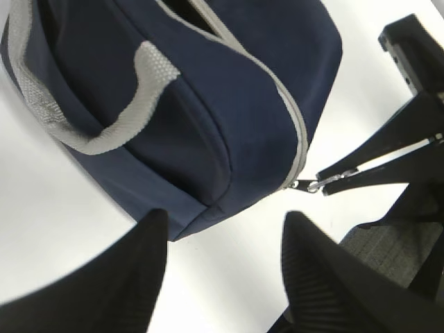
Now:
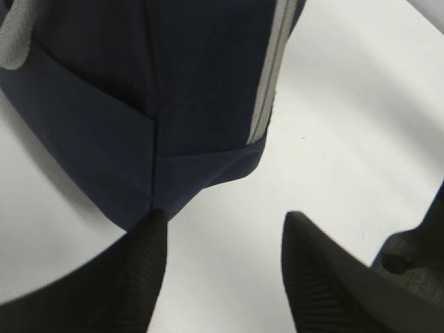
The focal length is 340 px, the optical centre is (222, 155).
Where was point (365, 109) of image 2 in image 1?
[357, 109]
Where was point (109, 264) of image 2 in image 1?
on the gripper
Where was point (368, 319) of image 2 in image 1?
on the gripper
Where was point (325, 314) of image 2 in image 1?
on the gripper
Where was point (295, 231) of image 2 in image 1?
on the gripper
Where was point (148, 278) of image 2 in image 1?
on the gripper
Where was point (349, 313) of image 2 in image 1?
on the gripper
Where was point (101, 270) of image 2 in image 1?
on the gripper
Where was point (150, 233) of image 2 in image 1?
on the gripper
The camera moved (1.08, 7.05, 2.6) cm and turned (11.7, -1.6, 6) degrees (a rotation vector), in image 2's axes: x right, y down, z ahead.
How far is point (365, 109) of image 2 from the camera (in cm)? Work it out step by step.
Same point in image 1: (357, 109)
Lens distortion: small
Without the rotation = (357, 109) rotated by (-11.7, 1.6, -6) degrees = (365, 164)
Disparity in y = 164 − 109 = 55 px
Pixels from centre = 164 − 155 = 9 px
Depth = (focal length × move down − pixels from centre × move ahead) ÷ disparity = (340 × 7.05 − 9 × 2.6) ÷ 55 = (2397 − 23.4) ÷ 55 = 2373.6 ÷ 55 = 43.2 cm
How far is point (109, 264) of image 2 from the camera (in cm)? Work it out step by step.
Same point in image 1: it moves with the camera, so can't triangulate
Depth by eye ≈ 8.0 cm
